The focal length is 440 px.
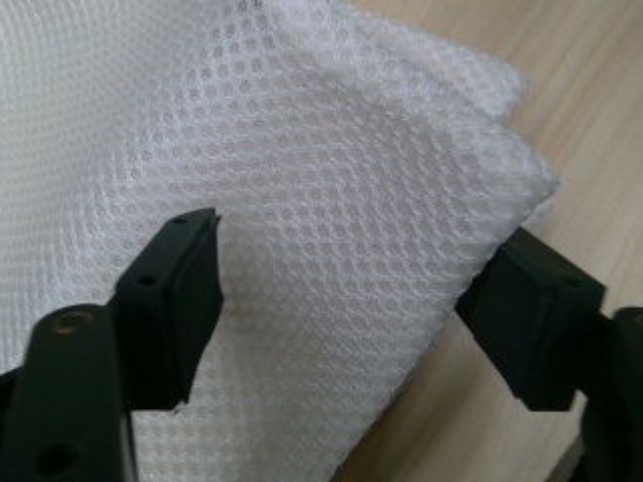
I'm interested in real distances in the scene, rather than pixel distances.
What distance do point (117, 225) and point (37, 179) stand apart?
0.184ft

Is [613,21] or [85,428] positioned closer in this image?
[85,428]

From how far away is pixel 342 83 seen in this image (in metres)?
0.098

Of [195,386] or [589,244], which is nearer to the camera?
[195,386]

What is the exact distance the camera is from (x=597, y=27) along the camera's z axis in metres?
0.153

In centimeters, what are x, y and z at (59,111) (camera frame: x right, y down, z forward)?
(-9.5, -4.7, 15.4)

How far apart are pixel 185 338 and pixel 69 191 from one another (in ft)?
0.300

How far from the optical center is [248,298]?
0.109 metres

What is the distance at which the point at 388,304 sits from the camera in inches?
3.84

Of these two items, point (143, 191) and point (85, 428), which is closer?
point (85, 428)

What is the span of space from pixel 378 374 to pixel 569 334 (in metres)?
0.040

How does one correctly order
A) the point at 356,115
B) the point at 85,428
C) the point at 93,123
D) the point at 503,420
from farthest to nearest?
the point at 93,123, the point at 503,420, the point at 356,115, the point at 85,428

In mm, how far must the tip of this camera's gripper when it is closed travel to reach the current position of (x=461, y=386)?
55

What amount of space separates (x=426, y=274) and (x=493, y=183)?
2.3 centimetres

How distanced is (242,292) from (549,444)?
0.094 metres

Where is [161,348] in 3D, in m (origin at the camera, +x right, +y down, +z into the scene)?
(-0.027, 0.018, 0.074)

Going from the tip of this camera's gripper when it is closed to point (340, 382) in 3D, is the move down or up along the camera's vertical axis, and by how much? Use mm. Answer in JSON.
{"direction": "down", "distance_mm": 31}

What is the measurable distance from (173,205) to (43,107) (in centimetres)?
8.4

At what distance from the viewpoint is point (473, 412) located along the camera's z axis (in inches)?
4.94

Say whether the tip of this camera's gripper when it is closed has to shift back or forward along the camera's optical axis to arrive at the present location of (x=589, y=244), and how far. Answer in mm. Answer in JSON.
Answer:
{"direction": "forward", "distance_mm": 22}

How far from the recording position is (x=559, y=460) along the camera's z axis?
0.120m

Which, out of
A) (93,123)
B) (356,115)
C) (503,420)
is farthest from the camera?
(93,123)

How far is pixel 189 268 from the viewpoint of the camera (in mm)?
82

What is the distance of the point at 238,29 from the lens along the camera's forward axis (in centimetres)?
10.4

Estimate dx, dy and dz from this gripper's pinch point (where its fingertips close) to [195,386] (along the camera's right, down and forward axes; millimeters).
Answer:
(-39, 36, 0)

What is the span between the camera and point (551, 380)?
3.05 inches

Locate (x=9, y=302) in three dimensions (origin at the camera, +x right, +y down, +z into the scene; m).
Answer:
(-0.100, 0.020, 0.135)
